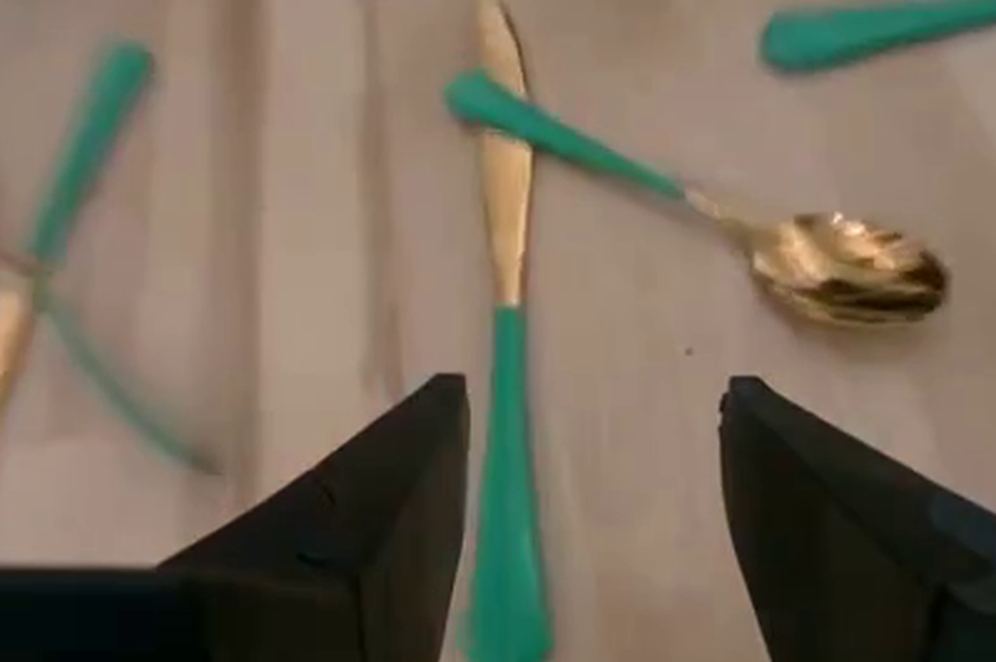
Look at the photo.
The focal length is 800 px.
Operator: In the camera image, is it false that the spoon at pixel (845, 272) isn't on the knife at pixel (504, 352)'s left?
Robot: no
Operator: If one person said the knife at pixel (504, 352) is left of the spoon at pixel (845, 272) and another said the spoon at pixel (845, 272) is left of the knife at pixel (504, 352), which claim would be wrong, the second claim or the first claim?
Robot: the second claim
